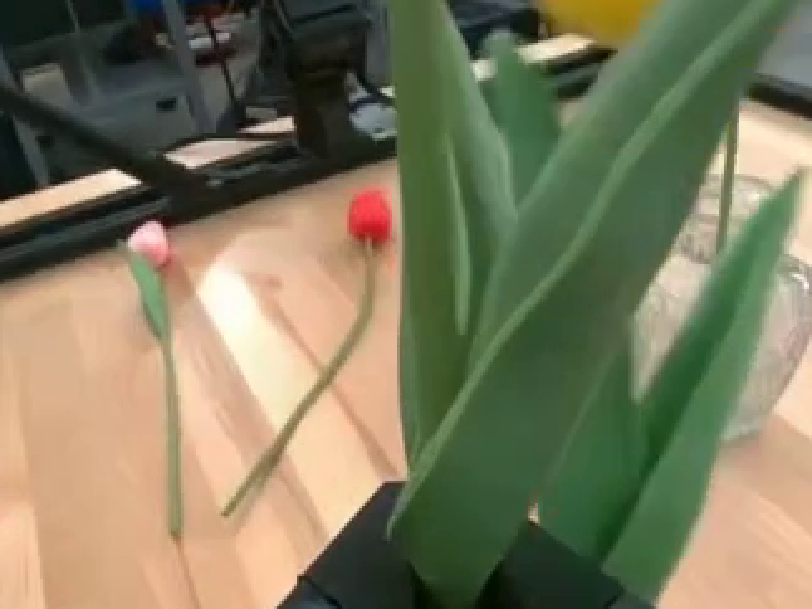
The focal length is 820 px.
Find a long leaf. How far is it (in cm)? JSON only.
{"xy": [549, 348], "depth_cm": 7.8}
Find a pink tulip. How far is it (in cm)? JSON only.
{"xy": [147, 240], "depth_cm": 64.2}
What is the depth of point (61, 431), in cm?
50.4
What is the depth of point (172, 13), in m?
2.661
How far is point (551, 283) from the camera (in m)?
0.077
